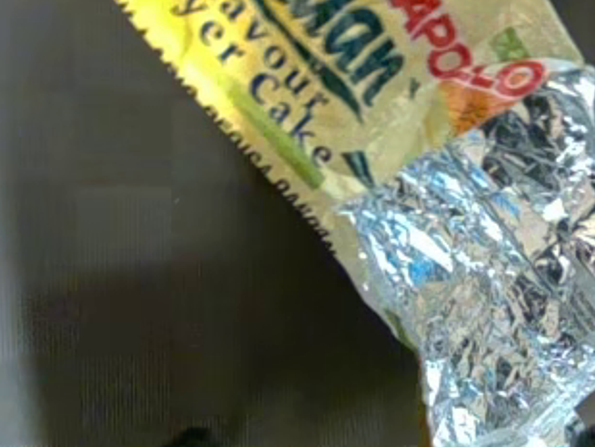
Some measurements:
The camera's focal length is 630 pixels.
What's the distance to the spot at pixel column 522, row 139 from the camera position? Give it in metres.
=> roughly 0.09 m
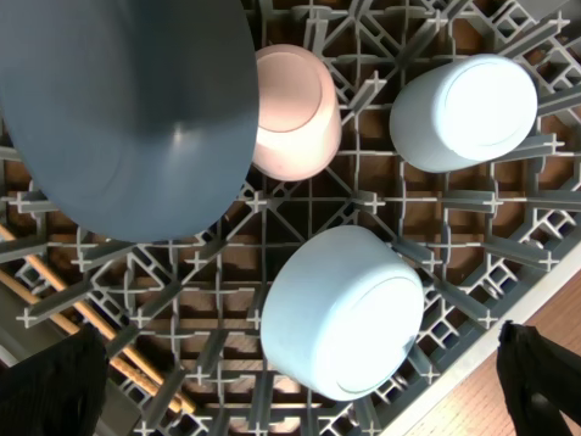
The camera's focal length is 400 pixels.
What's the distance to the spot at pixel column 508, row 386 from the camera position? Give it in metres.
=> roughly 0.09 m
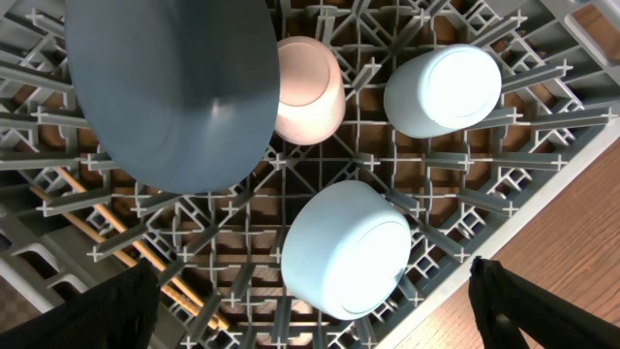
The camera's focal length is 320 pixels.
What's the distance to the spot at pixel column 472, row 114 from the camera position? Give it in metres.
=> roughly 0.22 m
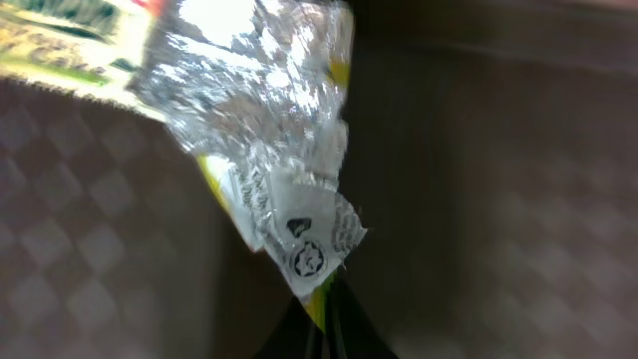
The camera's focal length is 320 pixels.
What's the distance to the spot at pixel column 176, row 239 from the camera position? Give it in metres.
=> roughly 0.11 m
